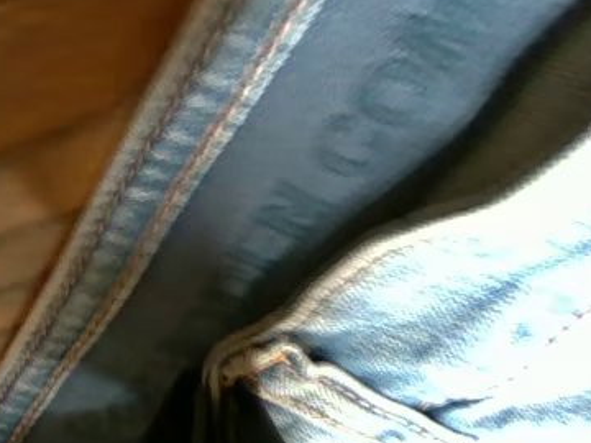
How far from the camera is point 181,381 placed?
8.6 cm

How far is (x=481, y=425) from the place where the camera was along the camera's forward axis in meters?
0.11

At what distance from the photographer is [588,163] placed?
0.07 m

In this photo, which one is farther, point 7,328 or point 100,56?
point 7,328

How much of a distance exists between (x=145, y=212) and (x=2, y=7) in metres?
0.03

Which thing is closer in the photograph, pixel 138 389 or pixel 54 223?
pixel 54 223

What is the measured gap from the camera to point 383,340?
0.09 m

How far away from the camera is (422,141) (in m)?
0.07

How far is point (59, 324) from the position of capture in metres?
0.08

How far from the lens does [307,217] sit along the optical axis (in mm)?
77

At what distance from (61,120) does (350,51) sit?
0.04 m

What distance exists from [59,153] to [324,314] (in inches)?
1.79

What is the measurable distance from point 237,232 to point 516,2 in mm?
44

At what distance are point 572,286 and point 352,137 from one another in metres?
0.04

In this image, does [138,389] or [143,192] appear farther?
[138,389]

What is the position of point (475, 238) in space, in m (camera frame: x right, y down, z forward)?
(0.025, 0.002, 0.079)

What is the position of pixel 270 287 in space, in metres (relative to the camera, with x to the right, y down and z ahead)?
(-0.004, 0.010, 0.083)

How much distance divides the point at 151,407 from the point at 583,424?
0.283ft

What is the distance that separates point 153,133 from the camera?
6.4 centimetres

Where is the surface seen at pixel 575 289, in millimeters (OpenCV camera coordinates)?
(43, 10, 89)

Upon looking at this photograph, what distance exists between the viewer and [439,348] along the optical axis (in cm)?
9.1
